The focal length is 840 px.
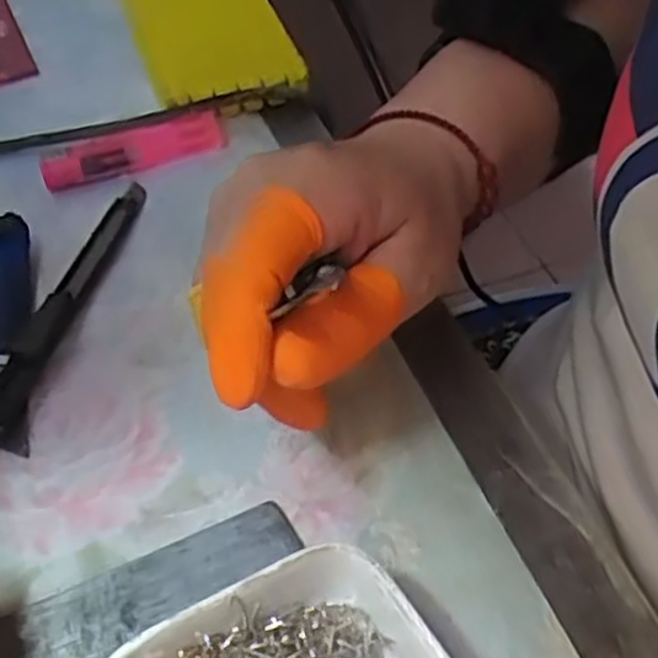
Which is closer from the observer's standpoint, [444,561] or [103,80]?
[444,561]

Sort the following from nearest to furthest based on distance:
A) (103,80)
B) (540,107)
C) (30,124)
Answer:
1. (540,107)
2. (30,124)
3. (103,80)

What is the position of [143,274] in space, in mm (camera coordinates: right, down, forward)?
(-72, -20, 323)

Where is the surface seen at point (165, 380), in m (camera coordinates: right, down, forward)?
(-0.058, 0.019, 0.292)

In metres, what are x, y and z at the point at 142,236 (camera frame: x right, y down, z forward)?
(-0.075, -0.036, 0.339)

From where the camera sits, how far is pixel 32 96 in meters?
0.41

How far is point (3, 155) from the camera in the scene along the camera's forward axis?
1.227 ft

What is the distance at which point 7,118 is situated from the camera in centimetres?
39.2

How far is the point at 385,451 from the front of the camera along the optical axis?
0.27 meters

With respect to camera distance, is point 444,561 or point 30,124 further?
point 30,124

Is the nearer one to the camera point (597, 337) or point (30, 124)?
point (597, 337)

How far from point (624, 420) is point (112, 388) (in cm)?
17.8

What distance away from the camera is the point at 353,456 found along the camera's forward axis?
270mm

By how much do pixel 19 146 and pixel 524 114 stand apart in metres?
0.22

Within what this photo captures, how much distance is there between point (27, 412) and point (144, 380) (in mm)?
41

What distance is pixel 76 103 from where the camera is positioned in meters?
0.41

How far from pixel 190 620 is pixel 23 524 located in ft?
0.26

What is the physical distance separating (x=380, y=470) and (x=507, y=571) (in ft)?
0.16

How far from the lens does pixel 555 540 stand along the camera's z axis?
251mm

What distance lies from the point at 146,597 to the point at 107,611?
0.01 metres

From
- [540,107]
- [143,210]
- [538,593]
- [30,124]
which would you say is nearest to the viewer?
[538,593]

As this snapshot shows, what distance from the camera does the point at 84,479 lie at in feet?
0.87

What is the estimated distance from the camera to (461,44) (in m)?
0.31
